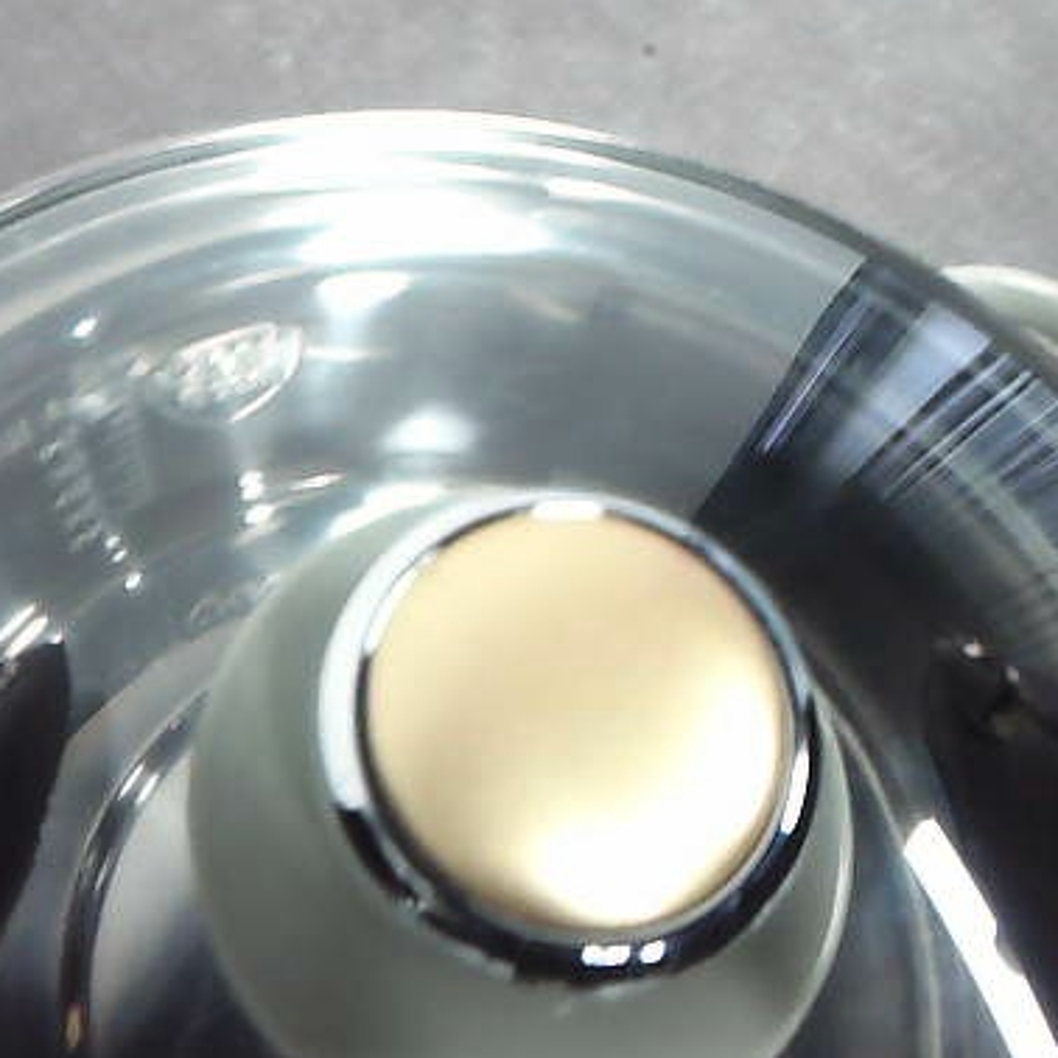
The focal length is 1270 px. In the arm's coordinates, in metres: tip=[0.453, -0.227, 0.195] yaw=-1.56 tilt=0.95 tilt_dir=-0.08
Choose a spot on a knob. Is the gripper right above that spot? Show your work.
Knob: pixel (577, 729)
Going straight down, the gripper lands at: (501, 678)
Offset right in the image ≈ 0.006 m
Offset up in the image ≈ -0.010 m
Image right, in the arm's axes = (cos(yaw), sin(yaw)) = (cos(-1.56), sin(-1.56)) = (0.011, -1.000)
Image up, in the arm's axes = (-sin(yaw), cos(yaw)) = (1.000, 0.011)
Move = offset right · image right + offset up · image up = 0.006 · (0.011, -1.000) + (-0.010) · (1.000, 0.011) = (-0.010, -0.006) m
New position = tip + move = (0.453, -0.227) + (-0.010, -0.006) = (0.443, -0.233) m
Distance to move = √((-0.010)² + (-0.006)²) = 0.012 m
Lined up (within 0.02 m)? 0.012 < 0.02, so yes
